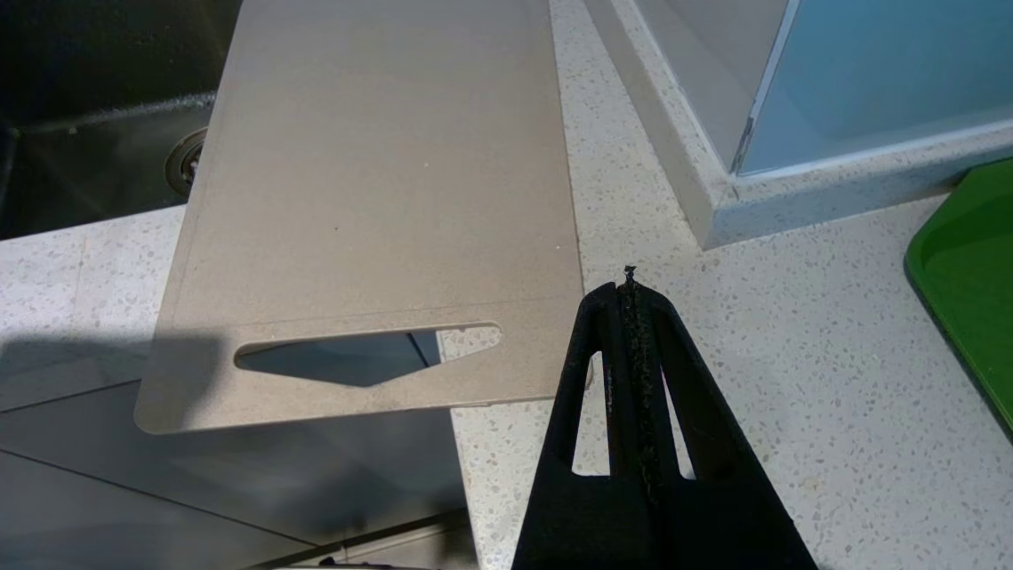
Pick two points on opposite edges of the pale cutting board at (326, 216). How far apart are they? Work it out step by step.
Real size ~ 24.7 cm
Opposite edges: (186, 216), (573, 216)
Size in the image = 573 - 186 = 387 px
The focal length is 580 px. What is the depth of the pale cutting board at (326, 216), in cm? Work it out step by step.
Distance = focal length * real size / size in the image = 580 * 24.7 / 387 = 37.0 cm
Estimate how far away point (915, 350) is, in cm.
31.8
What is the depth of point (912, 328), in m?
0.325
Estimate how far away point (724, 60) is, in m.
0.293
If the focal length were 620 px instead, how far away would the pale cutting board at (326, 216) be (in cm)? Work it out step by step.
Distance = focal length * real size / size in the image = 620 * 24.7 / 387 = 39.6 cm
